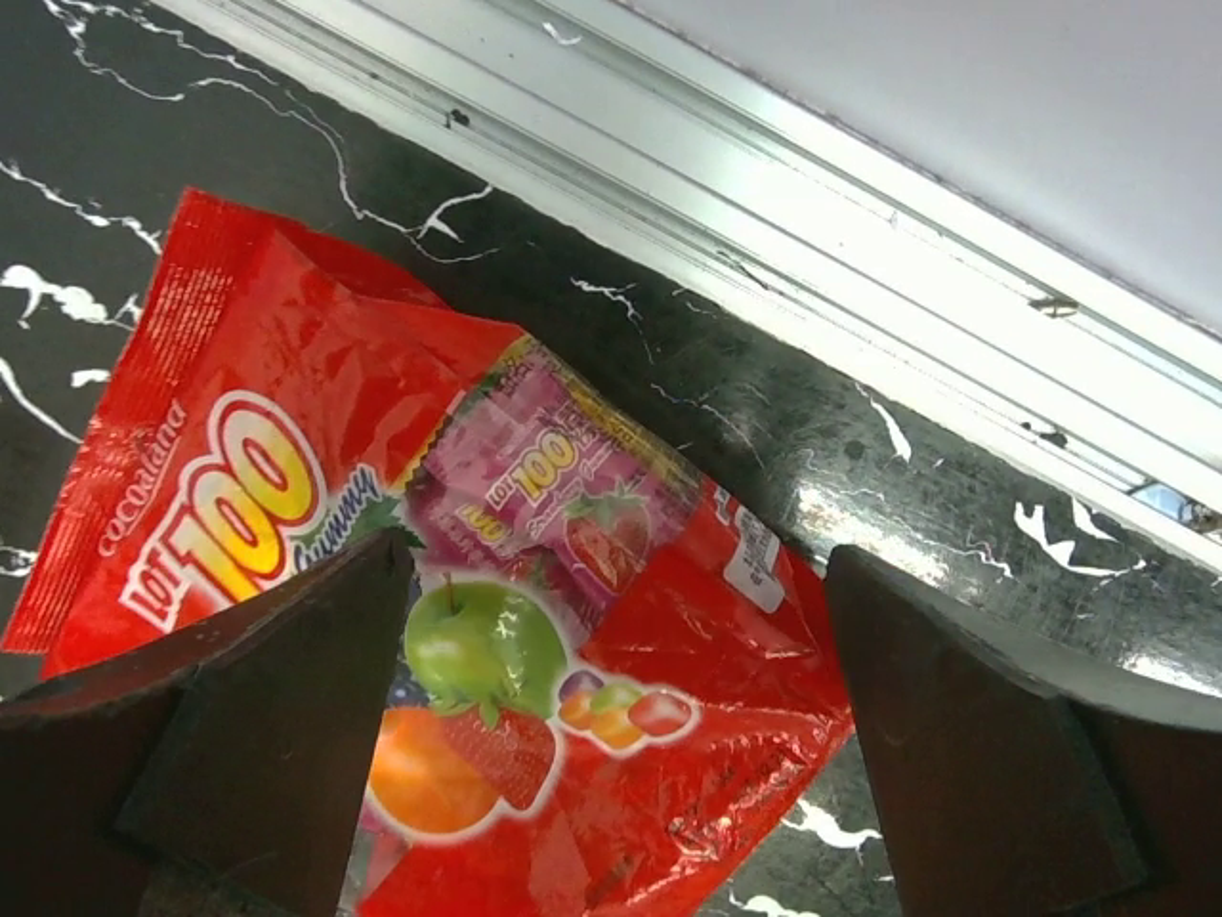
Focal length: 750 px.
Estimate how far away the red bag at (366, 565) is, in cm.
16.2
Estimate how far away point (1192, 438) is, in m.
0.191
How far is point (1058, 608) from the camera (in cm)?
20.5
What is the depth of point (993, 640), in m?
0.094
